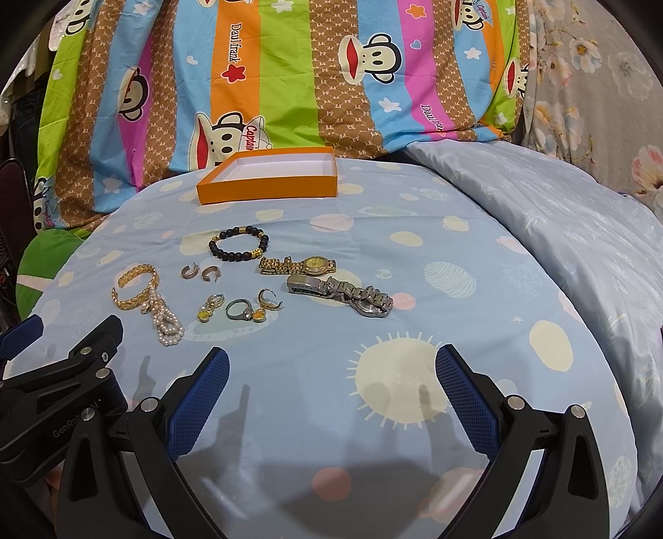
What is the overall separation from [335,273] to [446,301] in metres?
0.10

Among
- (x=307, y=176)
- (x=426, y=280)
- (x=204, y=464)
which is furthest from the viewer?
(x=307, y=176)

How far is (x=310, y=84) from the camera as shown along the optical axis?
0.54m

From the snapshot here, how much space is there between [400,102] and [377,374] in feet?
2.40

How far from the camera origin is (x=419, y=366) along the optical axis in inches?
5.89

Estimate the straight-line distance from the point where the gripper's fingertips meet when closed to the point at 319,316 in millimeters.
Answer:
55

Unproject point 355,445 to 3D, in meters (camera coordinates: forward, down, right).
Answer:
(0.114, 0.087, 0.012)

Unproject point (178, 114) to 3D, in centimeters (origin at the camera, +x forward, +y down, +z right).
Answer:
(49.3, -44.6, -41.9)

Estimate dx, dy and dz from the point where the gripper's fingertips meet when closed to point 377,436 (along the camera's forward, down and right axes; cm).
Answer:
(-1.2, 4.8, 2.3)

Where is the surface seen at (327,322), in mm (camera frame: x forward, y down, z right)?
(177, 30, -4)

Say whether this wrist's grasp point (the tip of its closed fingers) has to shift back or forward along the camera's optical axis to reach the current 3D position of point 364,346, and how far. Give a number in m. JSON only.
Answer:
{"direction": "forward", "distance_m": 0.033}

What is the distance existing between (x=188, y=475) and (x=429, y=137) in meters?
0.75

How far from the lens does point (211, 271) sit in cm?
22.1

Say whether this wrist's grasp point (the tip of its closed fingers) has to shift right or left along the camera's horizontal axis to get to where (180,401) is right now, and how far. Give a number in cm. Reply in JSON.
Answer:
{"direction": "left", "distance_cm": 5.2}

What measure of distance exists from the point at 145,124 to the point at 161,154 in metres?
0.15

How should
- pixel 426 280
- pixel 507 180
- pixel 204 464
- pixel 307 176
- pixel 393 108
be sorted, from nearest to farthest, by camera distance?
pixel 204 464 < pixel 426 280 < pixel 307 176 < pixel 507 180 < pixel 393 108

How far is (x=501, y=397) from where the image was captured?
67 mm

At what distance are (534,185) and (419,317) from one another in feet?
1.49

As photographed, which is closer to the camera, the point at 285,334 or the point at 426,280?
the point at 285,334

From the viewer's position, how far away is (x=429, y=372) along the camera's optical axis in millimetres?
146

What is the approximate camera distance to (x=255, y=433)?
117 millimetres

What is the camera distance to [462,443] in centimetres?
10.9

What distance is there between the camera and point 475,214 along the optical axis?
323 mm

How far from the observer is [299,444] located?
114mm

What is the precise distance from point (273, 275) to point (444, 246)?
0.18 m

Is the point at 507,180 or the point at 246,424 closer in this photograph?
the point at 246,424

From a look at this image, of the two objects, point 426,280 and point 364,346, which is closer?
point 364,346
